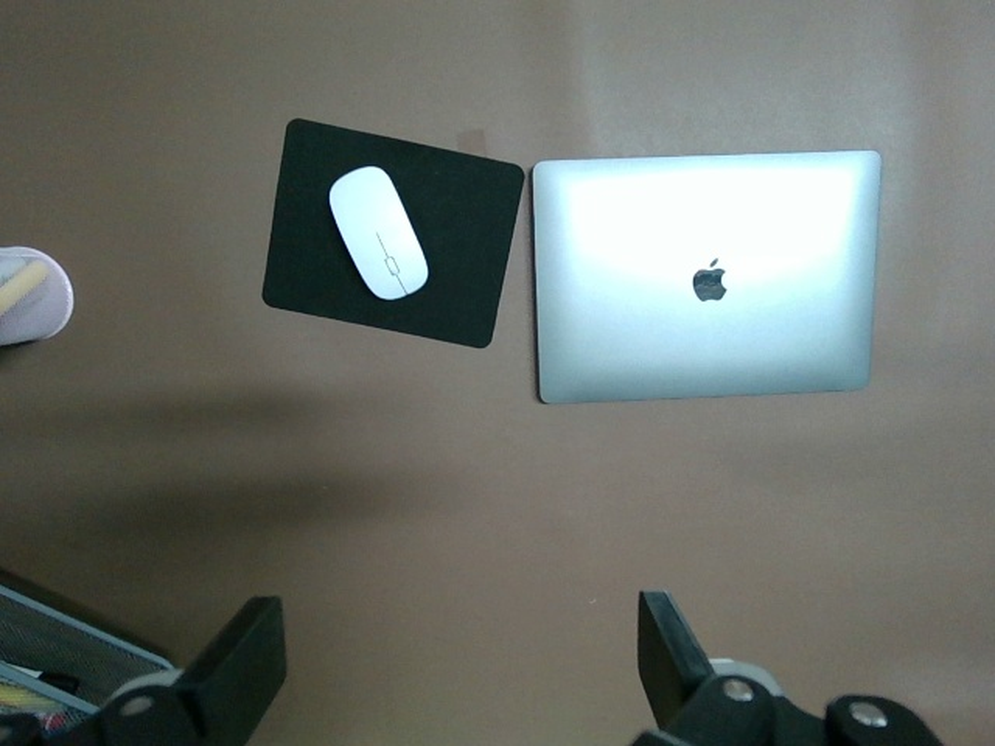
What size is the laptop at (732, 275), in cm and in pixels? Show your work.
Real size ≈ 30.1 cm
Edges: (537, 282), (874, 271)
Size in the image = √((874 − 537)² + (282 − 271)²) = 337 px
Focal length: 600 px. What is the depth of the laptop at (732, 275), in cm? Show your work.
Depth = focal length × real size ÷ size in the image = 600 × 30.1 ÷ 337 = 53.6 cm
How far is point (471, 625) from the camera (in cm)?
58.6
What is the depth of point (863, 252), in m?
0.529
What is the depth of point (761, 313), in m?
0.534
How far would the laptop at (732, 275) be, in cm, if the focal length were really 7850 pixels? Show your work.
Depth = focal length × real size ÷ size in the image = 7850 × 30.1 ÷ 337 = 701.1 cm
